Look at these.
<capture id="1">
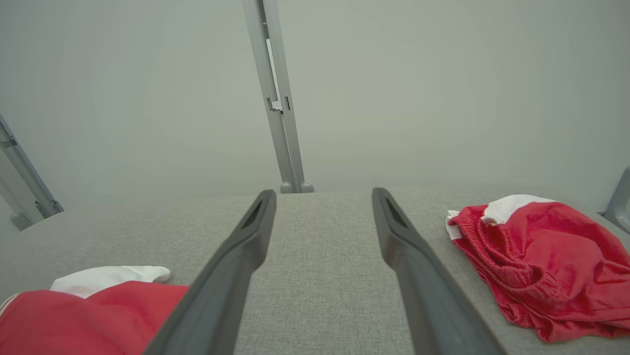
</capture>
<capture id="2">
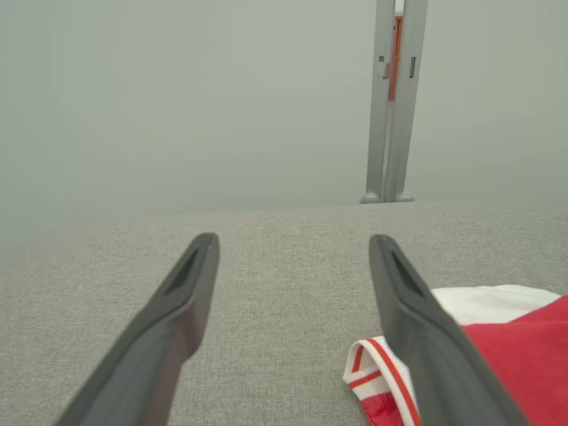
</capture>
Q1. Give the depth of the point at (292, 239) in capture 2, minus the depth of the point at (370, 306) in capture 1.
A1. 16.0 centimetres

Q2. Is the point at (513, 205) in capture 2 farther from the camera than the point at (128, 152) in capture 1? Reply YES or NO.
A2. NO

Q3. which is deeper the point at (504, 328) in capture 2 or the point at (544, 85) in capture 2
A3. The point at (544, 85) in capture 2

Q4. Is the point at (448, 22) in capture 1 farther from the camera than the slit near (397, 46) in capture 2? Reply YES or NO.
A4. NO

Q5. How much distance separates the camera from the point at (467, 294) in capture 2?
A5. Around 26.2 centimetres

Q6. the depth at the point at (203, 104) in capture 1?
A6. Around 70.3 centimetres

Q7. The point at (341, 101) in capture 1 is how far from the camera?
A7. Around 63.9 centimetres

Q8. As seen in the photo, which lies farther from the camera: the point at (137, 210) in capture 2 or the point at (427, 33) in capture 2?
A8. The point at (137, 210) in capture 2

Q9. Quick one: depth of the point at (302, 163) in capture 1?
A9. Around 74.2 centimetres

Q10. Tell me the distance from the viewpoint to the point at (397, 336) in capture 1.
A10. Around 20.3 centimetres

